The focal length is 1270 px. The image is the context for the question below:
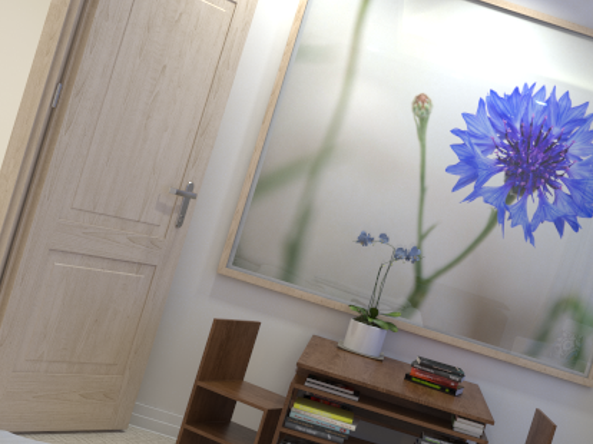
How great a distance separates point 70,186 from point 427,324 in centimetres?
162

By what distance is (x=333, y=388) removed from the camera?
456 cm

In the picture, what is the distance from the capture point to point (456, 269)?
538 centimetres

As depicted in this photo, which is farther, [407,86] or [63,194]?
[407,86]

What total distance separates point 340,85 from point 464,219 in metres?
0.78

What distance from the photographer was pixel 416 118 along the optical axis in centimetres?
538

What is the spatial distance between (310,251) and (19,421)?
4.50ft

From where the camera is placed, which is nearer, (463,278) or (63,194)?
(63,194)

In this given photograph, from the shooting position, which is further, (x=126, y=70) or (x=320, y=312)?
(x=320, y=312)

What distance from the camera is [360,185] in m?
5.40

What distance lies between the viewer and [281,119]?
542cm

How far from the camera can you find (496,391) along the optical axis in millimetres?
5387

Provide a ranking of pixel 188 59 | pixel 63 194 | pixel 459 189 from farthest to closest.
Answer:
pixel 459 189, pixel 188 59, pixel 63 194

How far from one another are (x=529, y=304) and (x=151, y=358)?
5.34ft

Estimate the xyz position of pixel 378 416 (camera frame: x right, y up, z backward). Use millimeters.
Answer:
(347, -820, -5336)

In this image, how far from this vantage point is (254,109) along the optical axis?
5.44 meters

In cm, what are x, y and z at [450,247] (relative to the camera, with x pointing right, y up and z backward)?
(66, -11, -538)

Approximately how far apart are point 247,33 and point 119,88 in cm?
72

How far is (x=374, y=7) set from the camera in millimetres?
5388

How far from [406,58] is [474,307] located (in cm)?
110

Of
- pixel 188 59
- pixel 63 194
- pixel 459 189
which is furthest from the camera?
pixel 459 189

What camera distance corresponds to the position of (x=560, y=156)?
534cm

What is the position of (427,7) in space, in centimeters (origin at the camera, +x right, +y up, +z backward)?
(56, 91, -537)
